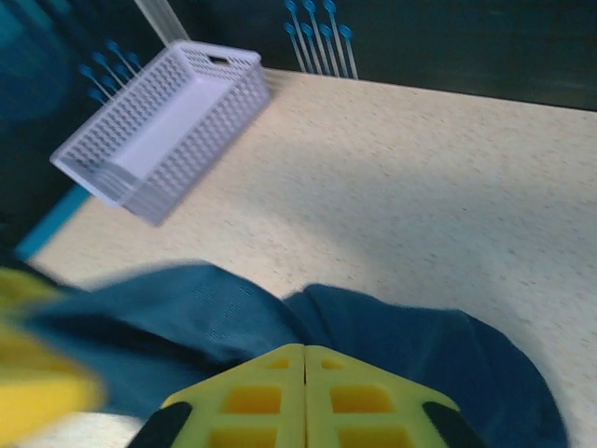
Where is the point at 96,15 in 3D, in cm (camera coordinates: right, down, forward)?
(-37.9, -39.5, 67.2)

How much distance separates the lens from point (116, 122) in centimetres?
69.9

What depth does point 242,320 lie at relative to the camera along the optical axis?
137 millimetres

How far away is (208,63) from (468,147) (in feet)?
1.68

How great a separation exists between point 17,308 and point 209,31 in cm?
74.5

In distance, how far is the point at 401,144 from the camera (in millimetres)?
505

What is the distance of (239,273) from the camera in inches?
18.94

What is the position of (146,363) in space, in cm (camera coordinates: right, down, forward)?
(-5.4, 4.8, 12.9)

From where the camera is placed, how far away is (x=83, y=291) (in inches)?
5.14

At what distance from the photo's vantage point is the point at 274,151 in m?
0.58

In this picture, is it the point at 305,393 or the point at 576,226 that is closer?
the point at 305,393

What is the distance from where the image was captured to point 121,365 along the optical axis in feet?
0.41

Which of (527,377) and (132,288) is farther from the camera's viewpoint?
(527,377)

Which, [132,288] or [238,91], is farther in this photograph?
[238,91]

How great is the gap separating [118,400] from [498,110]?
1.735 feet

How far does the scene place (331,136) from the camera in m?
0.56

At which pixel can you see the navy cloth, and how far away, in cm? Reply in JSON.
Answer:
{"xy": [224, 317], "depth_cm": 13.6}

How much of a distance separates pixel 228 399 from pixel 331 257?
0.38 m
